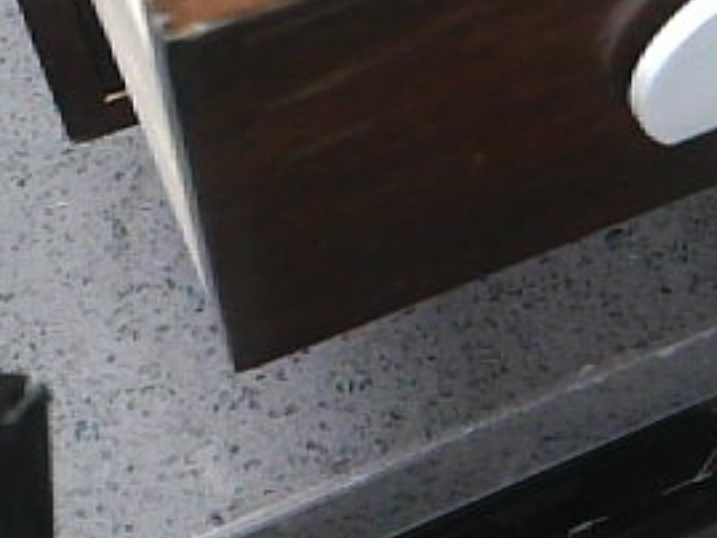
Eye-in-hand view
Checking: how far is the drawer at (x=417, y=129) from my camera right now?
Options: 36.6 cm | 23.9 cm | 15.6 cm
15.6 cm
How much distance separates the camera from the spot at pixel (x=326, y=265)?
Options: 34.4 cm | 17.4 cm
17.4 cm
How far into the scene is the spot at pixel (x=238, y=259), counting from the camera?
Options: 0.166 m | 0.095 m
0.166 m
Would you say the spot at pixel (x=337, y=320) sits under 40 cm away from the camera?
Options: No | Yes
Yes
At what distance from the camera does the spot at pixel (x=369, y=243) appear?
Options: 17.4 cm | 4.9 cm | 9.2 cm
17.4 cm
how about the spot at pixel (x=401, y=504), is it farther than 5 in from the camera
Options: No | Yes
Yes
